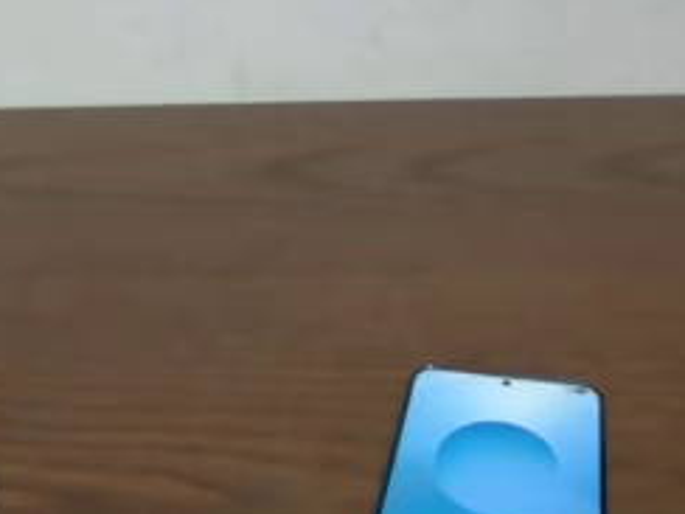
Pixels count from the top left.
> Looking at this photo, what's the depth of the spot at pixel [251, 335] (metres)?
0.401
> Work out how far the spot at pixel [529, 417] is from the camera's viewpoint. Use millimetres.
341
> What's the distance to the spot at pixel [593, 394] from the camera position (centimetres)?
34.9
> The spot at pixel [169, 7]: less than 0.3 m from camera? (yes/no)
No.
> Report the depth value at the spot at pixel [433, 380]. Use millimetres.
363
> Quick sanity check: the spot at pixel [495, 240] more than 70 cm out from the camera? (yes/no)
No.
